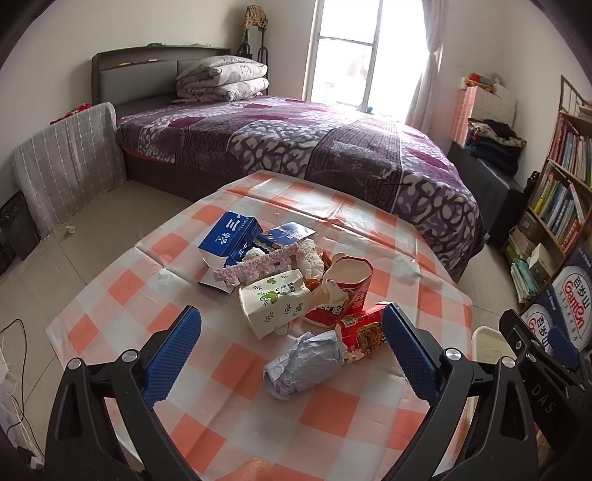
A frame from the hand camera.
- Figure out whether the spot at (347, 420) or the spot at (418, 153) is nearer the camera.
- The spot at (347, 420) is closer.
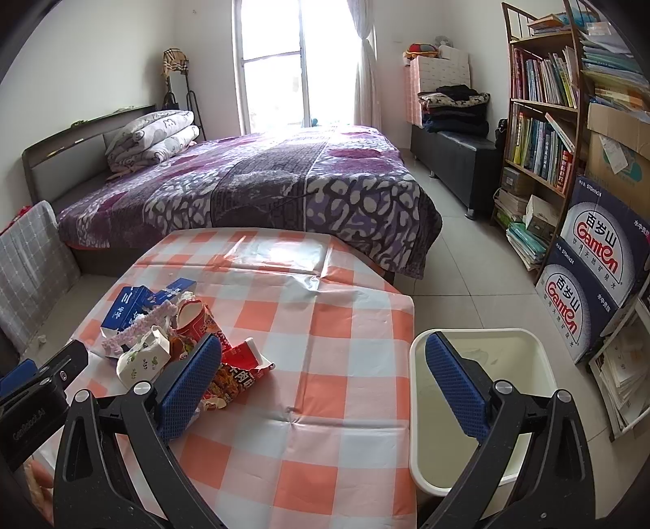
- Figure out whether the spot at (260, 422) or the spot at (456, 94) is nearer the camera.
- The spot at (260, 422) is closer.
